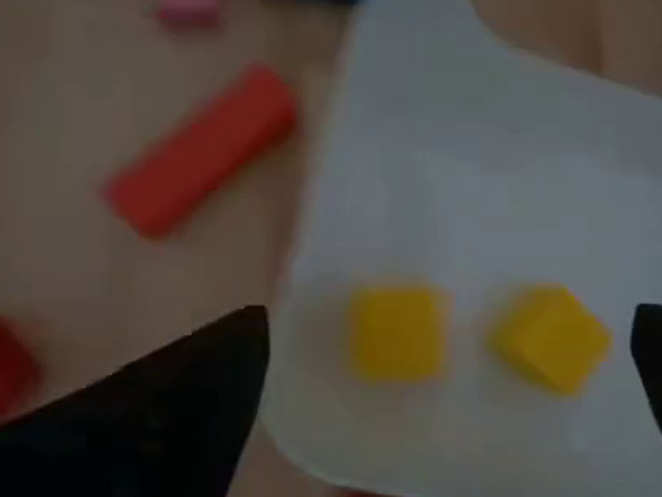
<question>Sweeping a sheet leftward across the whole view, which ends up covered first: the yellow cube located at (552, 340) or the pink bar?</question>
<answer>The yellow cube</answer>
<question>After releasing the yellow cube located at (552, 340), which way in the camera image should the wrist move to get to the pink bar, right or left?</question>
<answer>Left</answer>
